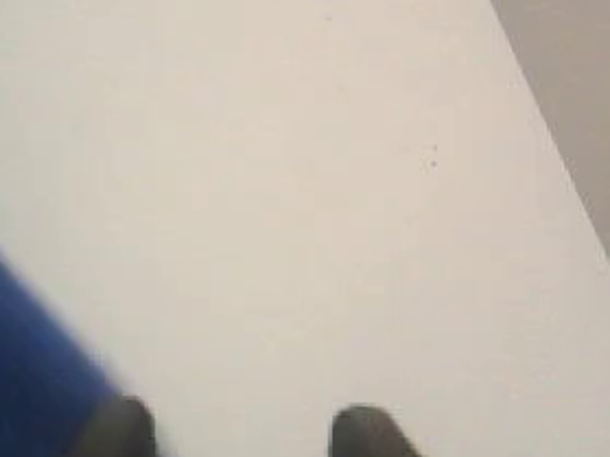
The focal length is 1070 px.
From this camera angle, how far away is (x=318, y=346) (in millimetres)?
300

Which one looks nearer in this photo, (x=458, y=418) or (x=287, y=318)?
(x=287, y=318)

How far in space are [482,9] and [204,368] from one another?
23.3 centimetres

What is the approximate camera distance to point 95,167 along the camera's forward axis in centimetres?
25.3

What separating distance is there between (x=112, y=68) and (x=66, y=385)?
0.093m

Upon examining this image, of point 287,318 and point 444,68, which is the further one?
point 444,68

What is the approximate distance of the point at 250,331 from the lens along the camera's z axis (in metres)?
0.280

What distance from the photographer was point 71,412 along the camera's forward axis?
0.202 m

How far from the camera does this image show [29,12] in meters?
0.249

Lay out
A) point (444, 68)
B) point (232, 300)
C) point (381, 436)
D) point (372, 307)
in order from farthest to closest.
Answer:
point (444, 68)
point (372, 307)
point (232, 300)
point (381, 436)

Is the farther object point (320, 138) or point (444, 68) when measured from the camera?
point (444, 68)

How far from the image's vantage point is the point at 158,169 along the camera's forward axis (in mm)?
269

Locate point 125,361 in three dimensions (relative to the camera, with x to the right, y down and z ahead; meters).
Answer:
(-0.041, 0.030, 0.245)

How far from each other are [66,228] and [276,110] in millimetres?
92

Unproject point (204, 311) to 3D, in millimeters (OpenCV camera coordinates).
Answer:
(-25, 21, 269)

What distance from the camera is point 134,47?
0.274 metres

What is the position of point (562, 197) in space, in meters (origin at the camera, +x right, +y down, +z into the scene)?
(0.105, -0.013, 0.447)

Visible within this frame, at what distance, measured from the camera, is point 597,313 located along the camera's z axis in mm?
442

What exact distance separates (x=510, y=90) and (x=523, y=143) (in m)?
0.022

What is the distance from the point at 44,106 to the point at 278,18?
0.103 meters

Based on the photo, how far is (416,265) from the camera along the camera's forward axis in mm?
350

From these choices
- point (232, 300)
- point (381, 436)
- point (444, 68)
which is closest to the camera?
point (381, 436)

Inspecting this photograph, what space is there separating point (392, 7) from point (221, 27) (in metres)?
0.098
